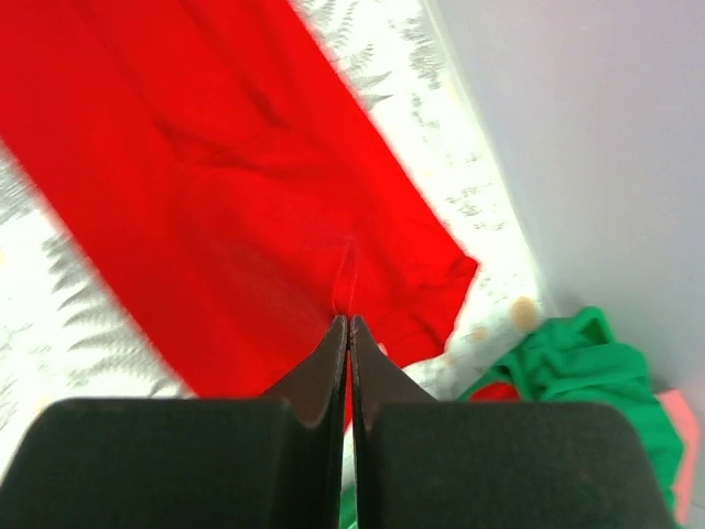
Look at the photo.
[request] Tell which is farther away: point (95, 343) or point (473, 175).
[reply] Point (473, 175)
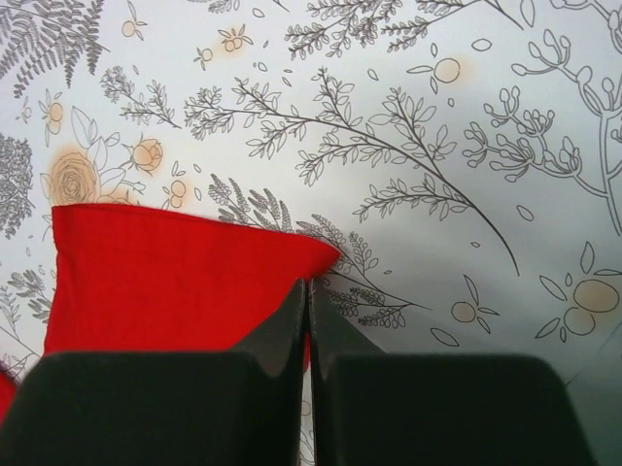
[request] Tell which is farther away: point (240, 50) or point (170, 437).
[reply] Point (240, 50)
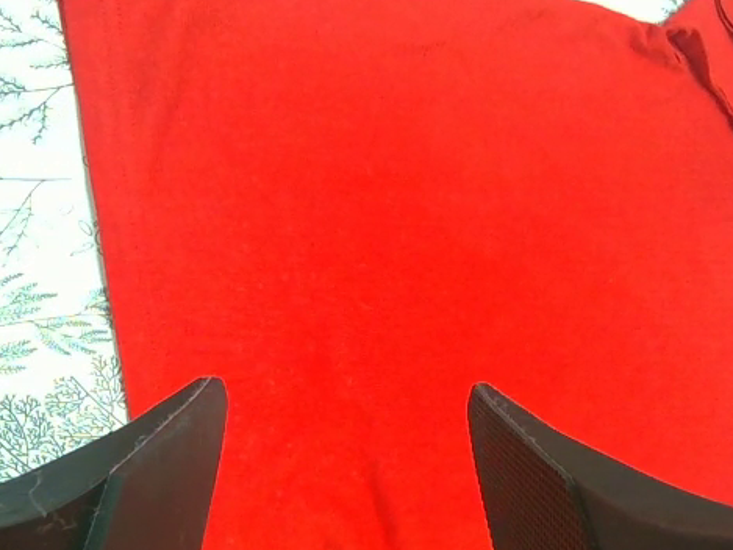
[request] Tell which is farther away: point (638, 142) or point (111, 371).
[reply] Point (638, 142)
